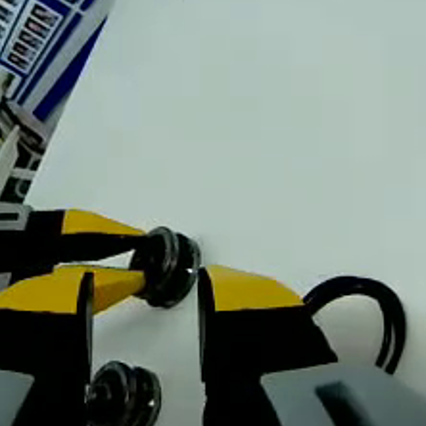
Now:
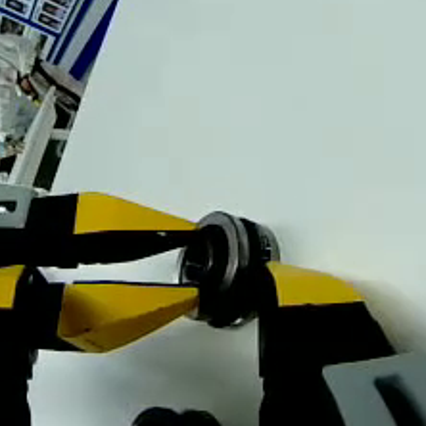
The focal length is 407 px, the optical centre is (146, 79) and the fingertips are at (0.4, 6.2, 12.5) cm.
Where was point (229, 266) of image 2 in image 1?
[165, 262]
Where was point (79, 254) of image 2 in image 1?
[67, 250]
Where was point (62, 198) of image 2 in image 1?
[53, 212]
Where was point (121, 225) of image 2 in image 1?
[94, 229]
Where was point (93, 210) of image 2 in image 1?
[75, 221]
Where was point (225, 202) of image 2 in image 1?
[167, 218]
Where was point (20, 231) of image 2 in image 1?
[21, 232]
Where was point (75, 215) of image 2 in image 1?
[62, 224]
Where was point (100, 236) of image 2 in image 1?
[78, 236]
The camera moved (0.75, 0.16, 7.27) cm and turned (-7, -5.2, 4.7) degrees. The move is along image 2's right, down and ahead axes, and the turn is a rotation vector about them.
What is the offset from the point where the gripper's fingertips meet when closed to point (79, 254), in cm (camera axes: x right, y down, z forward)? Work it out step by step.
Same point in image 1: (67, 250)
Lens distortion: too large to triangulate
Depth by eye ≈ 14.8 cm
Right of the camera ≈ -2.6 cm
Down from the camera ≈ 6.9 cm
Offset = (right, down, depth) - fingertips = (-2.6, 6.9, 14.8) - (0.4, 6.2, 12.5) = (-3.0, 0.7, 2.3) cm
Between the fingers? no
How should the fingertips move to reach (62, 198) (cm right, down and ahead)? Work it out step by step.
Same point in image 1: (53, 212)
Lens distortion: large, but it has little effect on this depth
With the camera's turn undone = (53, 212) rotated by (7, 5.2, -4.7) degrees = (102, 163)
Shift in x = 102 - 62 = 40 px
Pixels from centre = 102 - 146 = -44 px
Depth = (focal length · move right - pixels from centre · move ahead) / shift = (407 · 0.75 - (-44) · 7.27) / 40 = (305.25 - (-319.88)) / 40 = 625.13 / 40 = 15.6 cm
Right of the camera ≈ -3.4 cm
Down from the camera ≈ 4.8 cm
Offset = (right, down, depth) - fingertips = (-3.4, 4.8, 15.6) - (0.4, 6.2, 12.5) = (-3.8, -1.4, 3.1) cm
Between the fingers? no
